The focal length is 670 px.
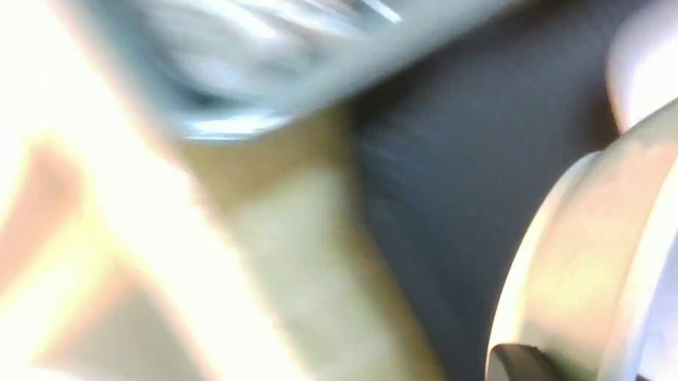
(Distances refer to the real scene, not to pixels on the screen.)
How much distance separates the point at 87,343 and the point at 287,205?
13.4cm

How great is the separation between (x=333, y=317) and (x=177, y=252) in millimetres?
96

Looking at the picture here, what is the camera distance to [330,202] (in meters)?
0.392

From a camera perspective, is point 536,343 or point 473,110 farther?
point 473,110

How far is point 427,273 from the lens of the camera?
39.0cm

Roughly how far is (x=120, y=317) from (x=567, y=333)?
298 millimetres

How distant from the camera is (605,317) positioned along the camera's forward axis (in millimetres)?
96

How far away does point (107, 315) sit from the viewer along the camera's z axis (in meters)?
0.355

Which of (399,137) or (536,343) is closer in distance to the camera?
(536,343)

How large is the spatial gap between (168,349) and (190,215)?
7.5 centimetres

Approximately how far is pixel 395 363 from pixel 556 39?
0.730 feet

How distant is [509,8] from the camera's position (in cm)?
42.6

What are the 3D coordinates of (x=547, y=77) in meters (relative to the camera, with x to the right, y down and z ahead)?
(0.128, -0.069, 0.422)

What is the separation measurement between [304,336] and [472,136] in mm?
156

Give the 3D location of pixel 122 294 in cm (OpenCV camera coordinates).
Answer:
(-11.9, 5.7, 35.9)

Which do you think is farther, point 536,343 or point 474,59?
point 474,59

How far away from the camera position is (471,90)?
41.3 cm

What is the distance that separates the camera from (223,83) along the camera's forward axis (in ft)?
1.153

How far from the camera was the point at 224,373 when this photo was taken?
1.185ft

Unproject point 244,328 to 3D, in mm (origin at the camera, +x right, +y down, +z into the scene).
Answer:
(-53, 78, 369)

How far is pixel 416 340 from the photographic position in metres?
0.385
